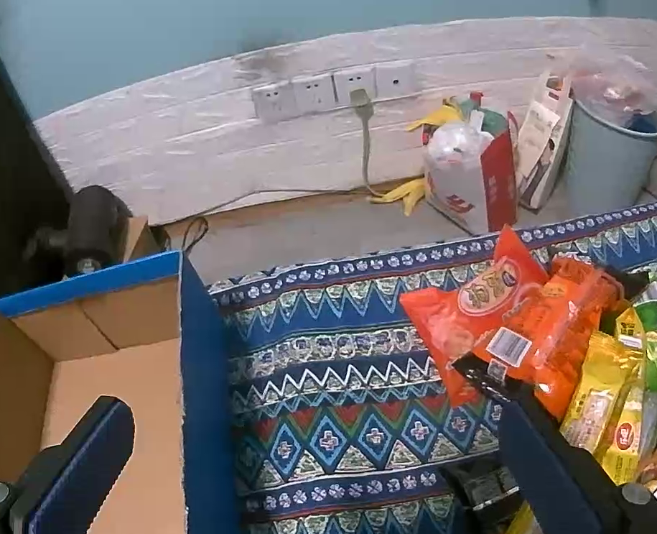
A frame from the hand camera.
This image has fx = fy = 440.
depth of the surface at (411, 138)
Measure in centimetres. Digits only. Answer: 96.6
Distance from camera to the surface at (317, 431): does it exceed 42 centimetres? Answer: no
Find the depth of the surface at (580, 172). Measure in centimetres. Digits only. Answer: 87.0
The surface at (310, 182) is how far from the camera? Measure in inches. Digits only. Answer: 41.0
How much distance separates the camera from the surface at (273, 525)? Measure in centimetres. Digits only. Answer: 28.5
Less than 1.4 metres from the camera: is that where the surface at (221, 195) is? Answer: yes
